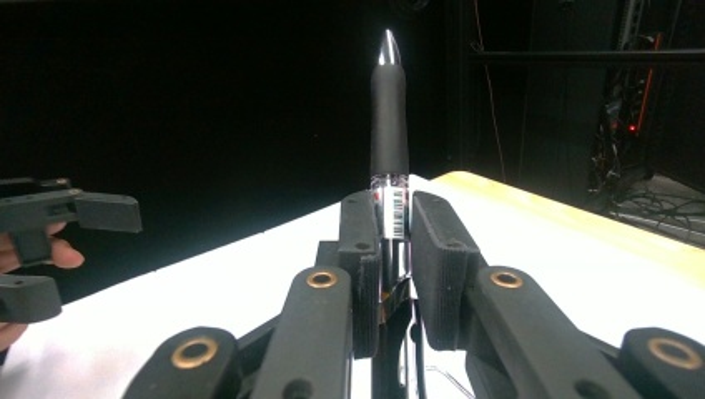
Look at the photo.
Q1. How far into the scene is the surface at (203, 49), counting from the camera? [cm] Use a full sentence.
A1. Measured from the camera, the surface at (203, 49) is 76.2cm away.

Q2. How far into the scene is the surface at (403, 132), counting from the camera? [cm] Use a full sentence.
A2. Measured from the camera, the surface at (403, 132) is 10.6cm away.

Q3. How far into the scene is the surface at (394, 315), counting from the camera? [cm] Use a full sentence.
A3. Measured from the camera, the surface at (394, 315) is 8.4cm away.

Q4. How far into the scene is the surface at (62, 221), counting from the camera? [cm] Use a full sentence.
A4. Measured from the camera, the surface at (62, 221) is 24.8cm away.

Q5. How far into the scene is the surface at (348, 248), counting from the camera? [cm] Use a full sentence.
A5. Measured from the camera, the surface at (348, 248) is 7.2cm away.

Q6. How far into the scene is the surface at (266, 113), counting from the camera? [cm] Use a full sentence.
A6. Measured from the camera, the surface at (266, 113) is 88.5cm away.

